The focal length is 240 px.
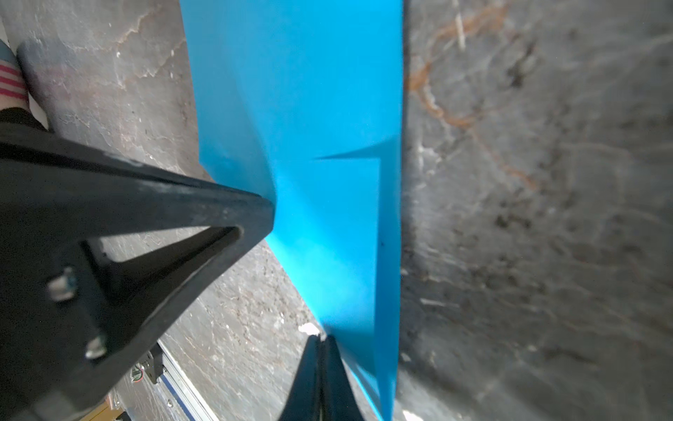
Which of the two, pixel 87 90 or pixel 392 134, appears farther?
pixel 87 90

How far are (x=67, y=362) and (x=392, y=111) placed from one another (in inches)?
4.18

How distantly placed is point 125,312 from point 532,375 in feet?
0.414

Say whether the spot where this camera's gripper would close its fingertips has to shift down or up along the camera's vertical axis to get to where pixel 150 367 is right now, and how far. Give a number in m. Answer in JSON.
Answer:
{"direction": "down", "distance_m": 0.121}

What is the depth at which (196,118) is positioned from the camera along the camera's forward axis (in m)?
0.117

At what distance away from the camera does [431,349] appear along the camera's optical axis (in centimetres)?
8.0

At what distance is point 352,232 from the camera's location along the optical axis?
0.083m

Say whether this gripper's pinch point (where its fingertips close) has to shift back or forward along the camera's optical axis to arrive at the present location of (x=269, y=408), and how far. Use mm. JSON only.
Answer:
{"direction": "forward", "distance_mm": 64}

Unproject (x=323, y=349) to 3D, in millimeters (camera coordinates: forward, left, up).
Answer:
(83, 0, -45)

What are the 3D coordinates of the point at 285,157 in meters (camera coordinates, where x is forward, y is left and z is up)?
(0.091, 0.014, 0.019)

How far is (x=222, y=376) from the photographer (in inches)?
7.48

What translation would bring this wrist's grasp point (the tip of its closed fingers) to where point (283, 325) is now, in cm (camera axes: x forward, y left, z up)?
(3.0, 1.9, -0.6)

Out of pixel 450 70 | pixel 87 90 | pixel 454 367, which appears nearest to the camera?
pixel 450 70

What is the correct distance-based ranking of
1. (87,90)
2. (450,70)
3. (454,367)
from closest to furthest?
1. (450,70)
2. (454,367)
3. (87,90)

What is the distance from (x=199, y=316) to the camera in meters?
0.183

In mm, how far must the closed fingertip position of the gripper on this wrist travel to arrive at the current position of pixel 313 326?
17

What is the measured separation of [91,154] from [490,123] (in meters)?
0.111

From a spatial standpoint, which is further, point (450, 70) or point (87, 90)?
point (87, 90)

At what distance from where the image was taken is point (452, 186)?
2.52 inches

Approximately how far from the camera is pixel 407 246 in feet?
0.248

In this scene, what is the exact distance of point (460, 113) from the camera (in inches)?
2.31

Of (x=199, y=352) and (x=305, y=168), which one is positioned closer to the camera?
(x=305, y=168)

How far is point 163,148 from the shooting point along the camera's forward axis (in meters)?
0.144

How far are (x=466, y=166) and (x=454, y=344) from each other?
5.3 centimetres

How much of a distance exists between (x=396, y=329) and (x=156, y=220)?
0.085 metres

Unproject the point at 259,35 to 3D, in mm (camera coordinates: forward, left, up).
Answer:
(82, 22, 57)

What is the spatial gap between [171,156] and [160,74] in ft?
0.137
